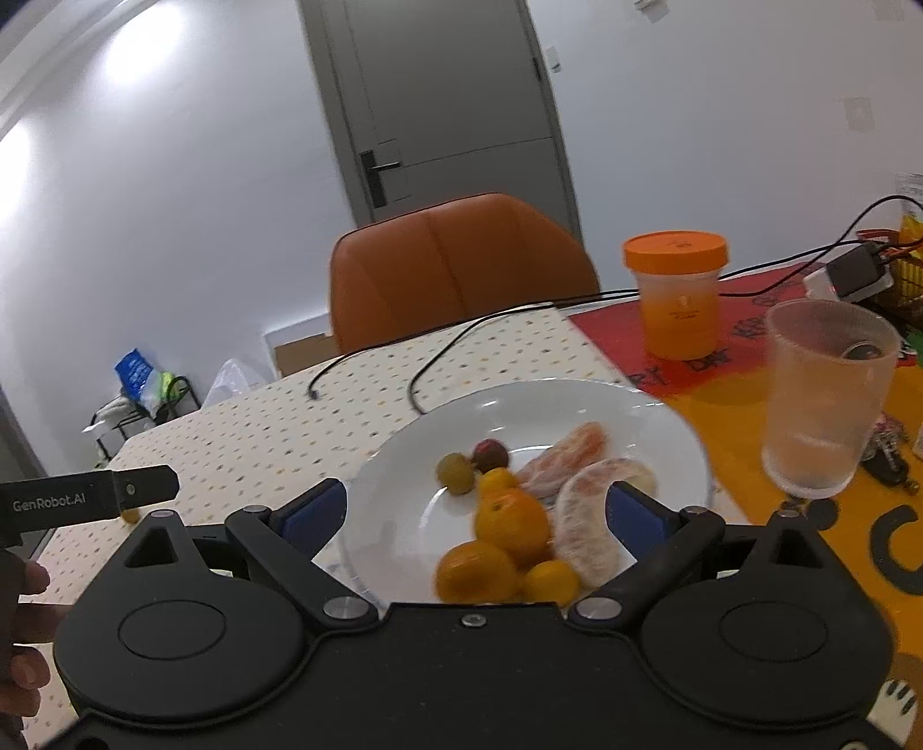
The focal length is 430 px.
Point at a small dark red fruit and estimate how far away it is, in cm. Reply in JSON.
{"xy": [491, 454], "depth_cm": 27.1}
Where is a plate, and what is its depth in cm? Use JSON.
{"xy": [405, 522], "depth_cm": 25.1}
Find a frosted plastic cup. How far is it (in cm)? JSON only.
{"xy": [828, 394], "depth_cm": 15.8}
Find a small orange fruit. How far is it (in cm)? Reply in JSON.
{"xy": [476, 571], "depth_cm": 17.4}
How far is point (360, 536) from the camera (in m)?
0.221
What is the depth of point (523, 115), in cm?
147.4
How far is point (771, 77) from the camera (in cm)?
47.3
